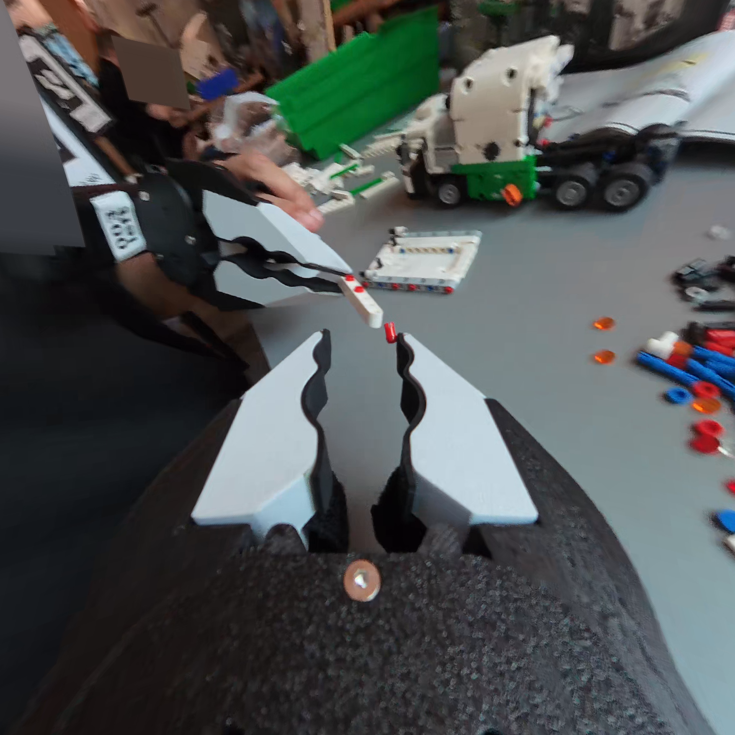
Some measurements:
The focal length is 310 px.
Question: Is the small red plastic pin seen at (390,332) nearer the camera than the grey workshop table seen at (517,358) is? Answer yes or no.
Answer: Yes.

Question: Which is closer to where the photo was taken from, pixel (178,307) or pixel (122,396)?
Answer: Pixel (122,396).

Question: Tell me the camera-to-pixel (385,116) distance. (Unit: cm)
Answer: 56.3 cm.

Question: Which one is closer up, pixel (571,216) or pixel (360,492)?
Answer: Pixel (360,492).

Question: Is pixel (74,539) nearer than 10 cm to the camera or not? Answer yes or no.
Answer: No.

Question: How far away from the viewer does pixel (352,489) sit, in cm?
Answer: 17.6 cm.

